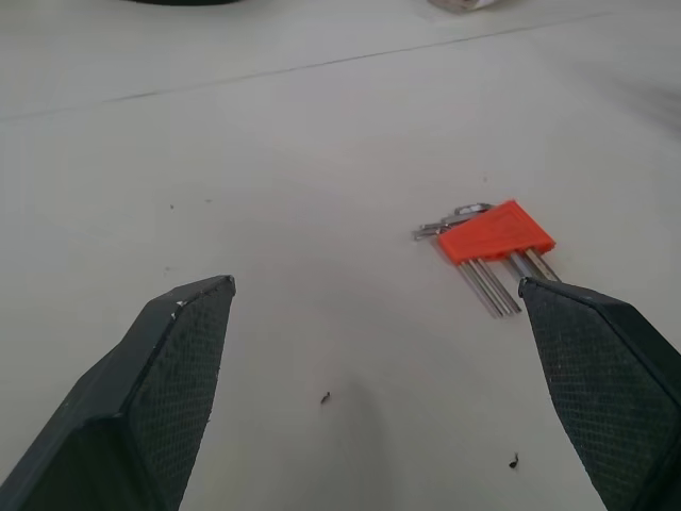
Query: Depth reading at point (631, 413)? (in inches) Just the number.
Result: 2.5
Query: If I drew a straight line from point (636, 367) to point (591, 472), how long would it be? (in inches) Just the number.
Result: 1.0
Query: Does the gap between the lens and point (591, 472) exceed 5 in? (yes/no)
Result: no
